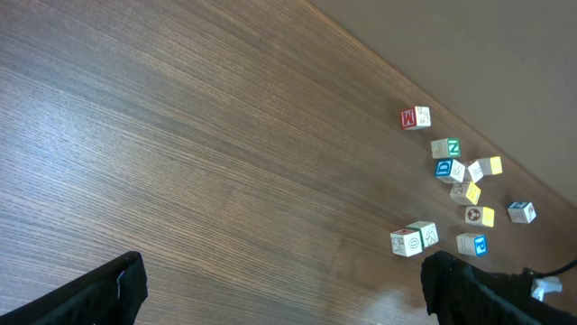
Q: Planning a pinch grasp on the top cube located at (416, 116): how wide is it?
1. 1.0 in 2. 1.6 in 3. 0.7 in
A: 2.
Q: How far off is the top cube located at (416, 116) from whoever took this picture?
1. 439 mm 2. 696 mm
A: 1.
